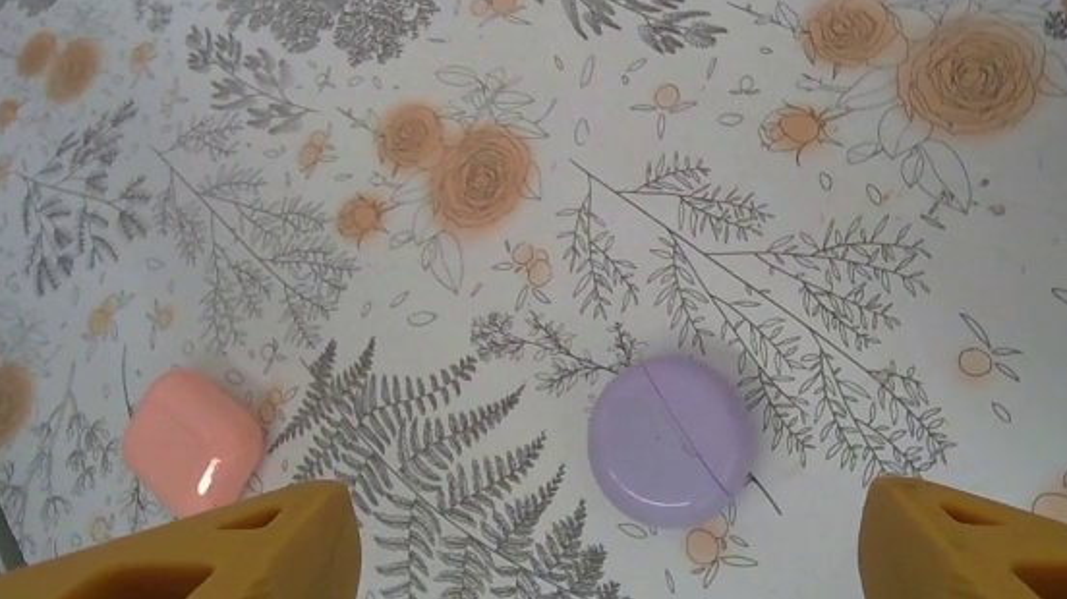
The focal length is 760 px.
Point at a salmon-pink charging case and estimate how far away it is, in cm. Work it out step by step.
Pixel: (192, 445)
Edge pixels: (151, 490), (230, 400)
Size in pixels = sqrt((230 - 151)^2 + (490 - 400)^2) = 120 px
Real size: about 4.4 cm
Distance = focal length * real size / size in pixels = 760 * 4.4 / 120 = 27.9 cm
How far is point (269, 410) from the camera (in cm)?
29.9
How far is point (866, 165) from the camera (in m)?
0.239
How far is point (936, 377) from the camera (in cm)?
21.4
